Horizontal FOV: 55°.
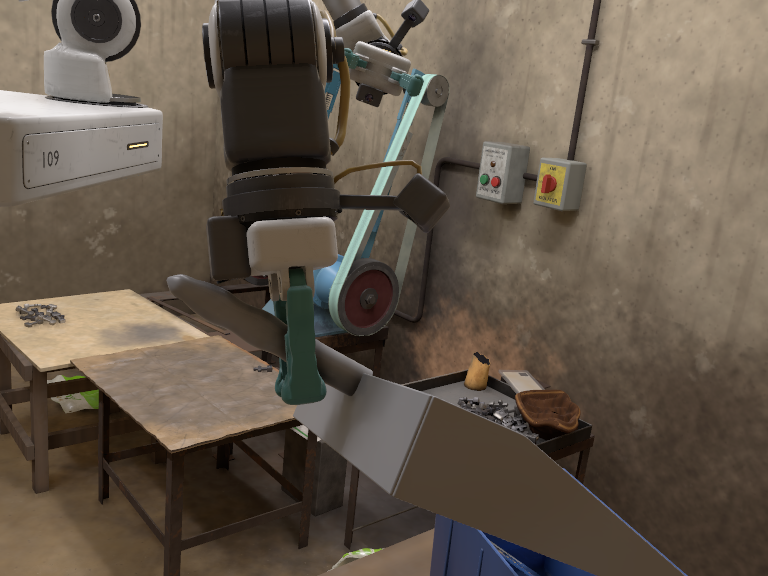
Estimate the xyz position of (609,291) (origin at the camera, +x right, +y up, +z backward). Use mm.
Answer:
(645, -10, -2091)

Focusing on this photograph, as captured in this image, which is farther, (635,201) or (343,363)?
(635,201)

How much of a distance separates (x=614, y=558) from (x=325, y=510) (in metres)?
2.068

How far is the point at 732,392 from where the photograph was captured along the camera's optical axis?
1841 mm

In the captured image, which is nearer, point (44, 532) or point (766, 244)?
point (766, 244)

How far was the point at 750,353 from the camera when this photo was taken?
1.798 m

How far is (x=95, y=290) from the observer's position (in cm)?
367.5

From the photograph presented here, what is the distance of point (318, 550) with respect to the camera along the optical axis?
7.009 feet

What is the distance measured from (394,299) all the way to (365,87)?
1.596m

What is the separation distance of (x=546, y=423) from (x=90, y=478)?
148.1 centimetres

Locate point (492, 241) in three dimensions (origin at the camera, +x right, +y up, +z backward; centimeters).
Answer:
(35.9, 15.4, -241.9)

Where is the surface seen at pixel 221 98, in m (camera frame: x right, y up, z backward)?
(-0.091, 0.106, -0.407)

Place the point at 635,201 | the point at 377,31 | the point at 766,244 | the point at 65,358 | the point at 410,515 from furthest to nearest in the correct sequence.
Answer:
the point at 410,515 → the point at 65,358 → the point at 635,201 → the point at 766,244 → the point at 377,31

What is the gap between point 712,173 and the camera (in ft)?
6.007

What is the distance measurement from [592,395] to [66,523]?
5.214 ft

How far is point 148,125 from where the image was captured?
36.19 inches

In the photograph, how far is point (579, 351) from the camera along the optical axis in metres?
2.189

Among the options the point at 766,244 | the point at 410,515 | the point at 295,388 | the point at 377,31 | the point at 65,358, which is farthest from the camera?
the point at 410,515

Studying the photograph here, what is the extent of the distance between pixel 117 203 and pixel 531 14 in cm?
230.0

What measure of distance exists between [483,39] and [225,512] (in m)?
1.713

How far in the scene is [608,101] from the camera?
80.29 inches

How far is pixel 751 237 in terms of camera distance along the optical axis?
1.771 m

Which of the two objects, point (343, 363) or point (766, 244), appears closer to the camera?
point (343, 363)
